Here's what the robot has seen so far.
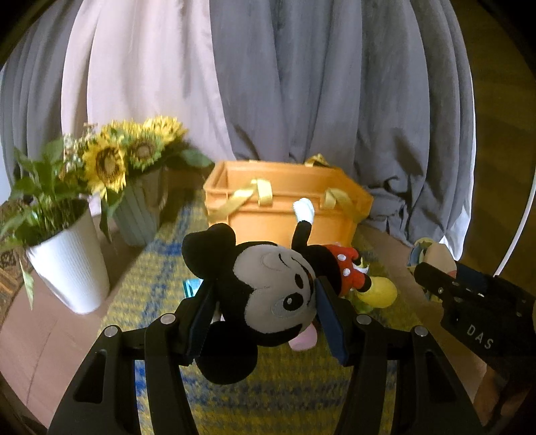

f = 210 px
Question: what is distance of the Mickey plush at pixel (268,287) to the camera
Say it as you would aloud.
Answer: Ten centimetres.

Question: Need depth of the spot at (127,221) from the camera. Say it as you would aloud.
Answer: Thirty-five centimetres.

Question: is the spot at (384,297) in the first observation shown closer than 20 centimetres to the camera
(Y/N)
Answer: Y.

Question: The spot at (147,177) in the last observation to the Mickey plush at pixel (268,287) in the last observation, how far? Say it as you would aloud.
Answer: Thirty-four centimetres.

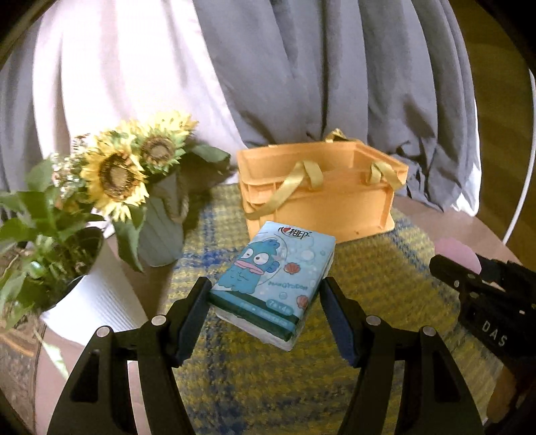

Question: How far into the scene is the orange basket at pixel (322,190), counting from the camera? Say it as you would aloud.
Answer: Twenty-nine centimetres.

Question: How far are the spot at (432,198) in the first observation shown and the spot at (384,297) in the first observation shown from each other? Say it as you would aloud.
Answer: Forty-four centimetres.

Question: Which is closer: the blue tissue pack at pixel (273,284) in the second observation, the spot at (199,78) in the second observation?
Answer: The blue tissue pack at pixel (273,284) in the second observation.

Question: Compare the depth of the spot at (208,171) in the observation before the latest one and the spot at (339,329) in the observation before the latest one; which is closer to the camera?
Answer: The spot at (339,329) in the observation before the latest one.

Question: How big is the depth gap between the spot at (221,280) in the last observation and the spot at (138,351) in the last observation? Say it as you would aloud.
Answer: Six centimetres.

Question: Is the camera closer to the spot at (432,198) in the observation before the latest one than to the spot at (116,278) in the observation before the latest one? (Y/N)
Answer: N.

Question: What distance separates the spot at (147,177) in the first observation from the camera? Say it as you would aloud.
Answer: Thirty-two centimetres.

